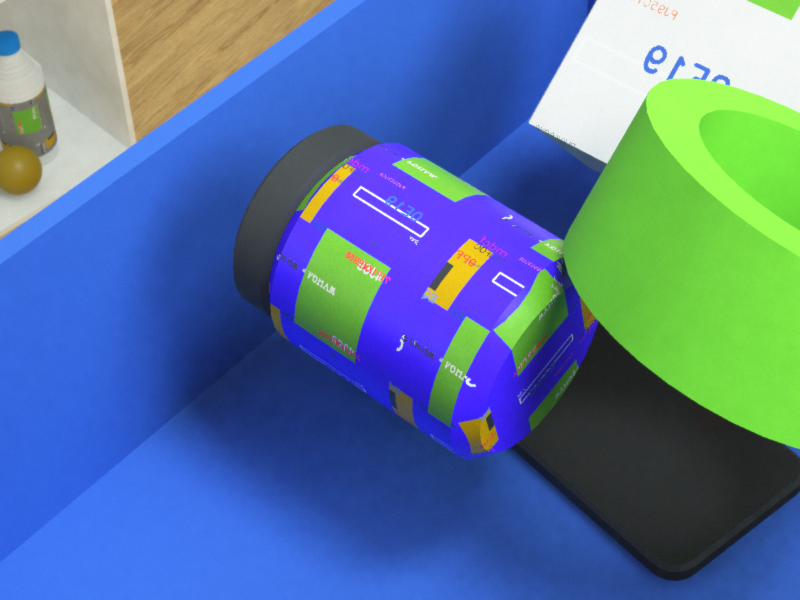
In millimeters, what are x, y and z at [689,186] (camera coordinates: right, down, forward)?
(72, -28, 427)

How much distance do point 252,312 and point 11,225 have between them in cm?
139.3

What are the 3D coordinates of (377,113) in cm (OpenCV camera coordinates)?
(-0.8, -6.7, 61.7)

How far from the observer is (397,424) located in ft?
1.971

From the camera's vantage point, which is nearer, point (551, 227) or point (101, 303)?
point (101, 303)

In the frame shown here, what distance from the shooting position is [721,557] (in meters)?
0.559

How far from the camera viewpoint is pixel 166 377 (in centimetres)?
59.0

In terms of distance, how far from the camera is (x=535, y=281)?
1.551 feet

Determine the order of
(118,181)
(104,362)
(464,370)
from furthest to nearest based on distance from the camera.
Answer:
(104,362) > (118,181) > (464,370)

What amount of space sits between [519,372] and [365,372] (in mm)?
45

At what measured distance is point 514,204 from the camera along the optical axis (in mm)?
677

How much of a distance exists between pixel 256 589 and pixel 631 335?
0.177 m

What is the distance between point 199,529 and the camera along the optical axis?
1.876 ft

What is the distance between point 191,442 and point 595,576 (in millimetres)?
148

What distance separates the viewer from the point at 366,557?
562mm

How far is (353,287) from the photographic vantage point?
1.596ft
